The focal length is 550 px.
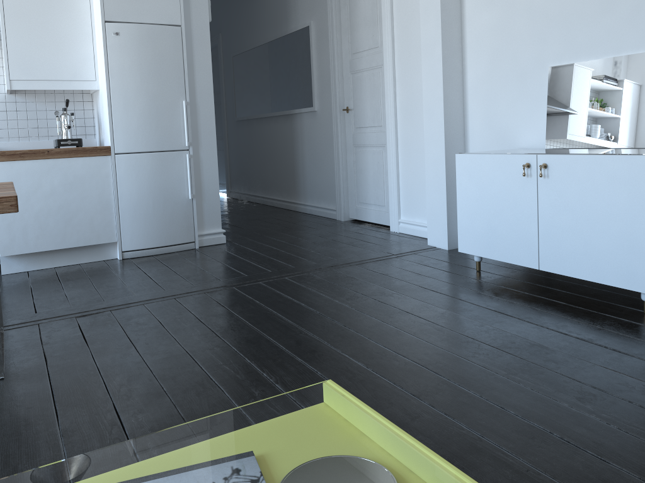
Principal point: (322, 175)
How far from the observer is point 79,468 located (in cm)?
698

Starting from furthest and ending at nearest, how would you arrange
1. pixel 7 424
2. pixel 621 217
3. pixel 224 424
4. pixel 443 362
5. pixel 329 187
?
pixel 224 424 > pixel 329 187 > pixel 621 217 > pixel 443 362 > pixel 7 424

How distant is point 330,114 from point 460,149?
1.96m

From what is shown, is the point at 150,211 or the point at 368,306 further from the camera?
the point at 150,211

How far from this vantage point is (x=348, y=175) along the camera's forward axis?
5.64 m

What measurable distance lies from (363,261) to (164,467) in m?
6.10

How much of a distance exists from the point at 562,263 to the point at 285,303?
1439 mm

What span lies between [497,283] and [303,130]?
11.6 ft

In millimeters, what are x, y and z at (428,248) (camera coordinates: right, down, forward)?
(793, 543, 4144)

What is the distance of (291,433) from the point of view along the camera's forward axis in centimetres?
843

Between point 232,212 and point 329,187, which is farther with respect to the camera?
point 232,212

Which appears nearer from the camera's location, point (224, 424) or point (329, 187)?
point (329, 187)

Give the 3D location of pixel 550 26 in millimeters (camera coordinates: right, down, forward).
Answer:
(1399, -917, 3400)

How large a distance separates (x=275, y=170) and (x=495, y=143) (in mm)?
3641

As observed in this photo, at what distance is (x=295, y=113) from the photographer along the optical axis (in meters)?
6.42

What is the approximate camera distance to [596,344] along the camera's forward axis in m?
2.22

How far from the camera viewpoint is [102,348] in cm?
243

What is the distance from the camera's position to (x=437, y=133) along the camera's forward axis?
4066 mm

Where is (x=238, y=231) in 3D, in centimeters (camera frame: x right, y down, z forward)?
(-81, 54, 534)

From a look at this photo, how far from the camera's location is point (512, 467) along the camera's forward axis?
144 cm

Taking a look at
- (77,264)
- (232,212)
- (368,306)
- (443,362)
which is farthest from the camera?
(232,212)

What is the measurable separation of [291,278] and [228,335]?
0.98 m

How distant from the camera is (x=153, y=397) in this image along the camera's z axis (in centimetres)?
193
